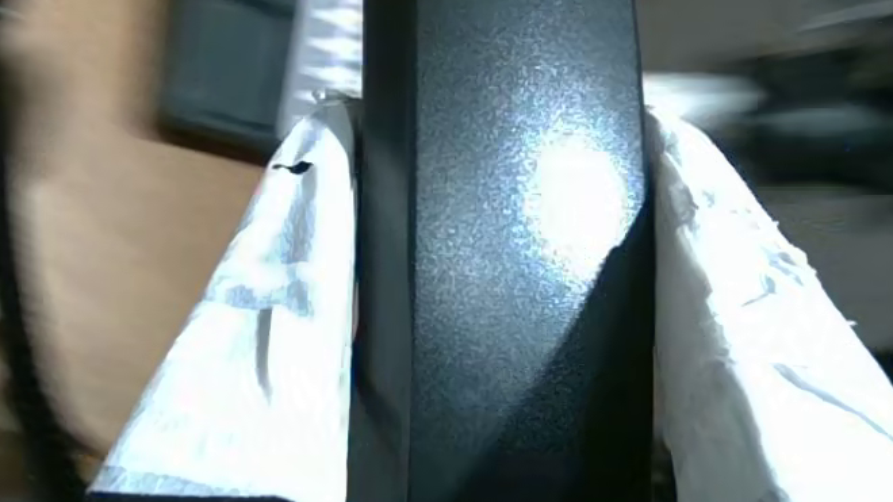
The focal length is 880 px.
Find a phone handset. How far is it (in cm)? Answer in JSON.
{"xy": [494, 80], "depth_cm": 9.8}
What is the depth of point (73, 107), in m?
0.38
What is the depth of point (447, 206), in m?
0.09
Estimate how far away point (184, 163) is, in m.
0.41
